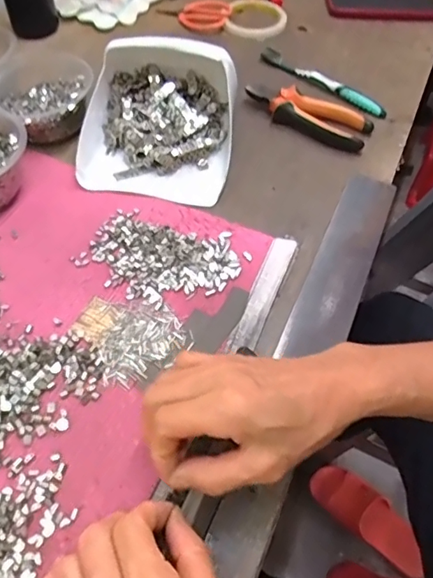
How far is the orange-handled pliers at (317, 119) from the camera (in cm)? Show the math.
Opposite edges: (244, 88), (367, 136)
Actual size parallel to the image plane ≈ 15.3 cm
Size in pixels = sqrt((367 - 244)^2 + (136 - 88)^2) = 132 px
Focal length ≈ 500 px
Depth = focal length * actual size / size in pixels = 500 * 15.3 / 132 = 58.0 cm
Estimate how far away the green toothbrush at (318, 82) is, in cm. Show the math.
Opposite edges: (262, 52), (386, 114)
Actual size parallel to the image plane ≈ 17.6 cm
Size in pixels = sqrt((386 - 262)^2 + (114 - 52)^2) = 139 px
Depth = focal length * actual size / size in pixels = 500 * 17.6 / 139 = 63.3 cm
